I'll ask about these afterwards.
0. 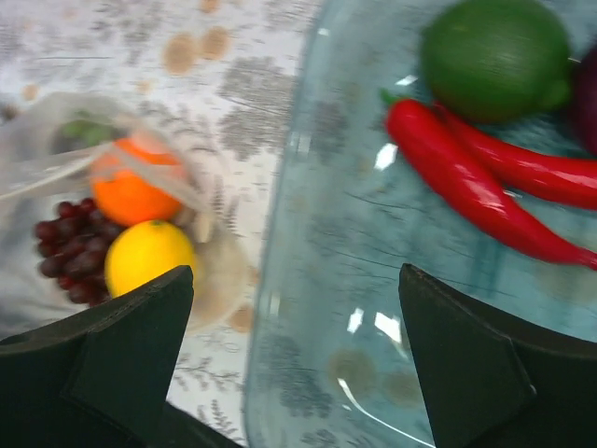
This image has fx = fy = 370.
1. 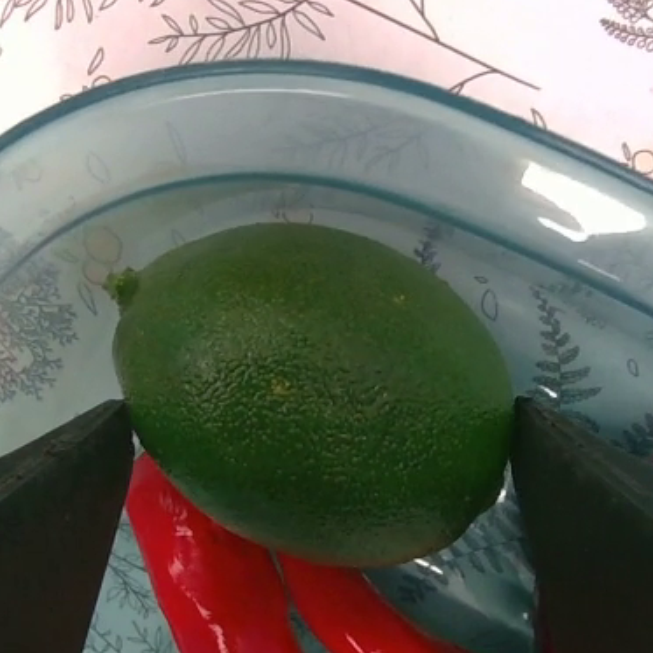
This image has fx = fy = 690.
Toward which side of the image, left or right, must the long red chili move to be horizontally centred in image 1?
Right.
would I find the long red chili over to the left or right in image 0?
Right.
